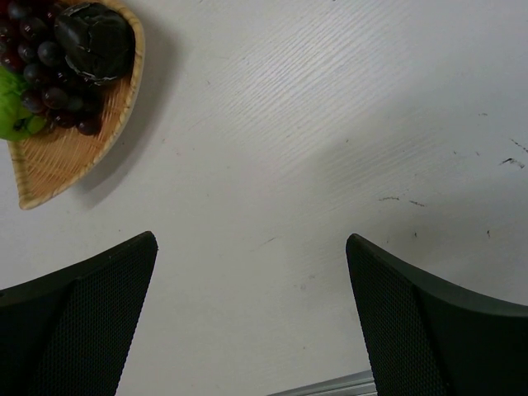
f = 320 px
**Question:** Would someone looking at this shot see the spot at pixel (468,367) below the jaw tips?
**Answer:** Yes.

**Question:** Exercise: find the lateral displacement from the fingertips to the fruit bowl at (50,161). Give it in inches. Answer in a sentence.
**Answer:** Measured left/right from the fingertips, the fruit bowl at (50,161) sits 9.1 inches left.

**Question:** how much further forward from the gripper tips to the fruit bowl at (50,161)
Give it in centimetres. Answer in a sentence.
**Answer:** The gripper's remaining advance to be level with the fruit bowl at (50,161) is 17.5 centimetres.

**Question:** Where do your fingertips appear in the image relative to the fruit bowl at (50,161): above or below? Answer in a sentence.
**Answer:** In the image, the fingertips are below the fruit bowl at (50,161).

